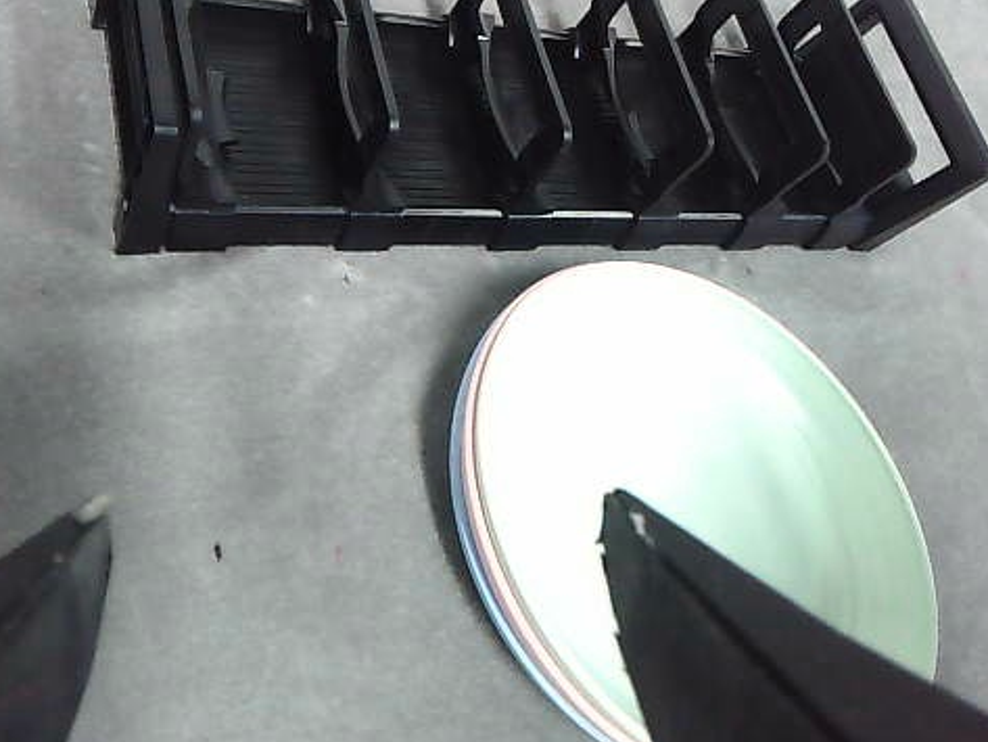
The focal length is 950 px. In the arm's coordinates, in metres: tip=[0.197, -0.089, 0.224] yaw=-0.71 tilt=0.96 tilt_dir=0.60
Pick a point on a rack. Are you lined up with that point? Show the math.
Rack: at (316, 122)
Spot straight below the gripper: (133, 738)
Error right in the image ≈ 0.047 m
Error up in the image ≈ 0.240 m
Image right, in the arm's axes = (cos(yaw), sin(yaw)) = (cos(-0.71), sin(-0.71)) = (0.758, -0.652)
Image up, in the arm's axes = (-sin(yaw), cos(yaw)) = (0.652, 0.758)
Move = error right * image right + error up * image up = 0.047 * (0.758, -0.652) + 0.240 * (0.652, 0.758) = (0.192, 0.151) m
Goal = tip + move = (0.197, -0.089) + (0.192, 0.151) = (0.389, 0.062) m
Length of the move = sqrt(0.192^2 + 0.151^2) = 0.244 m
Lined up (within 0.02 m)? 0.244 >= 0.02, so no
